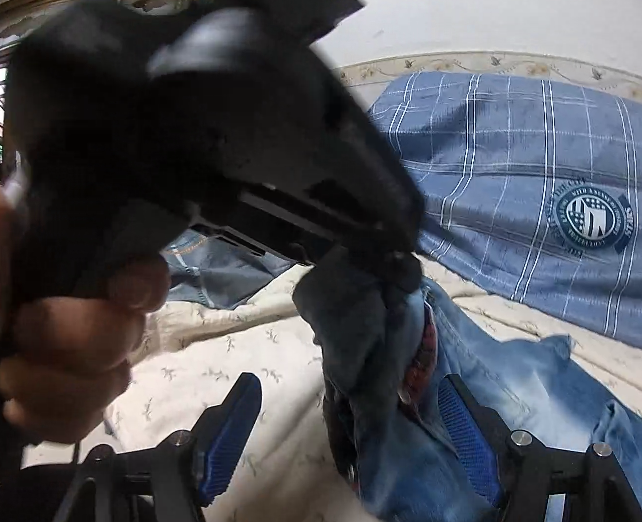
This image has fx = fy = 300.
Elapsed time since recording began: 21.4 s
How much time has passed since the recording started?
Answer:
21.4 seconds have passed since the recording started.
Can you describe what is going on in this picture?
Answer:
A hand holds a black gripper device over cream patterned fabric, with denim clothing bunched up near the middle. Two black fingers with blue pads reach in from the bottom edge. A blue checked cloth with a round badge is behind, against a pale wall.
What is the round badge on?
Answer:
The round badge is on the blue checked cloth.
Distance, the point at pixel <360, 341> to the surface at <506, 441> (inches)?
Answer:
Roughly 3.0 inches.
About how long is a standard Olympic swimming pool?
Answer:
A standard Olympic swimming pool is 50 metres long.
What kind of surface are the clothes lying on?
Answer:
They are lying on a cream-coloured fabric with a small printed pattern, which looks like bedding.
